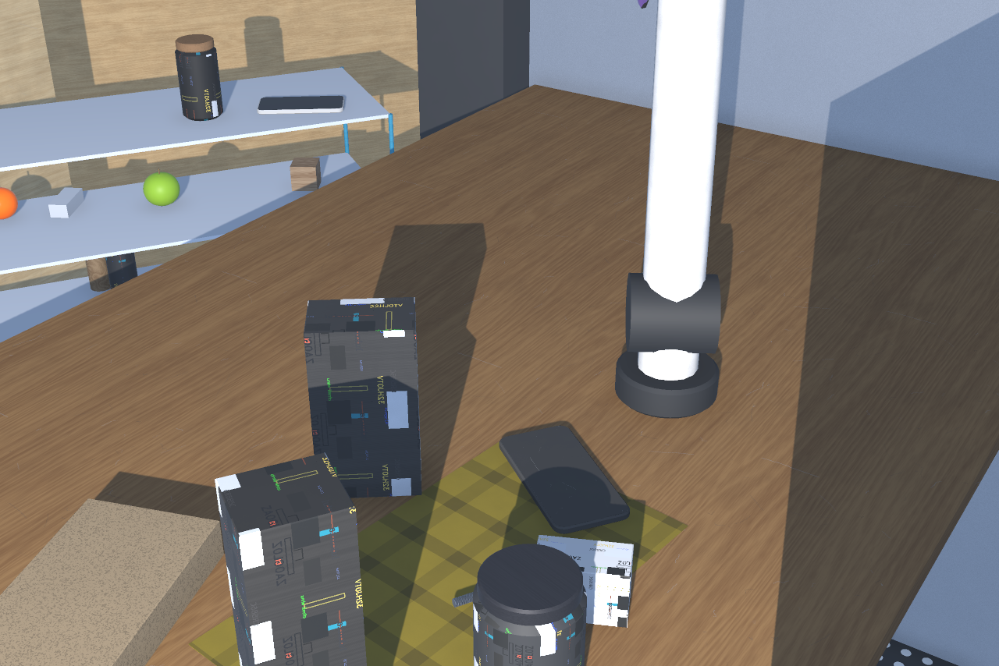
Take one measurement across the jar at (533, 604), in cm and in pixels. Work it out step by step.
Real size ~ 8.4 cm
Edges: (473, 604), (586, 604)
Size in pixels = 586 - 473 = 113 px
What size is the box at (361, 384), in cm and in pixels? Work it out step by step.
Real size ~ 19.1 cm
Edges: (358, 299), (366, 497)
Size in pixels = sqrt((366 - 358)**2 + (497 - 299)**2) = 198 px
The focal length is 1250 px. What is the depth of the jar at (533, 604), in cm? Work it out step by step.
Distance = focal length * real size / size in pixels = 1250 * 8.4 / 113 = 92.9 cm
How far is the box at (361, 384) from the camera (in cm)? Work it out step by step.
Distance = focal length * real size / size in pixels = 1250 * 19.1 / 198 = 120.6 cm
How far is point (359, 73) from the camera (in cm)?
326.6
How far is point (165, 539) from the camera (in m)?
1.068
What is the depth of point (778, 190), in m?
1.838
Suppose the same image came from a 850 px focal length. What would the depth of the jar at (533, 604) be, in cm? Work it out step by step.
Distance = focal length * real size / size in pixels = 850 * 8.4 / 113 = 63.2 cm
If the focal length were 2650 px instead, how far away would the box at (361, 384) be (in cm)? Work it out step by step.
Distance = focal length * real size / size in pixels = 2650 * 19.1 / 198 = 255.6 cm
